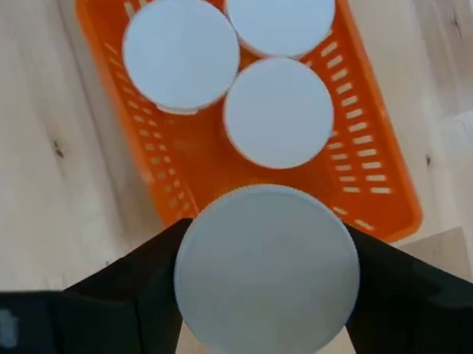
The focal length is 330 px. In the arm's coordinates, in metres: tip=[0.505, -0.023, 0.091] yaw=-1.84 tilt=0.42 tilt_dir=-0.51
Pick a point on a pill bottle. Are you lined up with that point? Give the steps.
Pill bottle: at (266, 269)
Spot straight below the gripper: (261, 233)
Gap right in the image ≈ -0.006 m
Gap up in the image ≈ -0.004 m
Image right, in the arm's axes = (cos(yaw), sin(yaw)) = (cos(-1.84), sin(-1.84)) = (-0.266, -0.964)
Image up, in the arm's axes = (-sin(yaw), cos(yaw)) = (0.964, -0.266)
Move = gap right × image right + gap up × image up = -0.006 × (-0.266, -0.964) + (-0.004) × (0.964, -0.266) = (-0.002, 0.007) m
Goal = tip + move = (0.505, -0.023) + (-0.002, 0.007) = (0.503, -0.016) m
Length of the move = √((-0.002)² + 0.007²) = 0.007 m
Lined up (within 0.02 m)? 0.007 < 0.02, so yes
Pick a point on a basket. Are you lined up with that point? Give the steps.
Basket: at (380, 164)
Spot straight below the gripper: (261, 233)
Gap right in the image ≈ 0.069 m
Gap up in the image ≈ 0.027 m
Image right, in the arm's axes = (cos(yaw), sin(yaw)) = (cos(-1.84), sin(-1.84)) = (-0.266, -0.964)
Image up, in the arm's axes = (-sin(yaw), cos(yaw)) = (0.964, -0.266)
Move = gap right × image right + gap up × image up = 0.069 × (-0.266, -0.964) + 0.027 × (0.964, -0.266) = (0.008, -0.074) m
Goal = tip + move = (0.505, -0.023) + (0.008, -0.074) = (0.513, -0.097) m
Length of the move = √(0.008² + (-0.074)²) = 0.074 m
Lined up (within 0.02 m)? 0.074 ≥ 0.02, so no
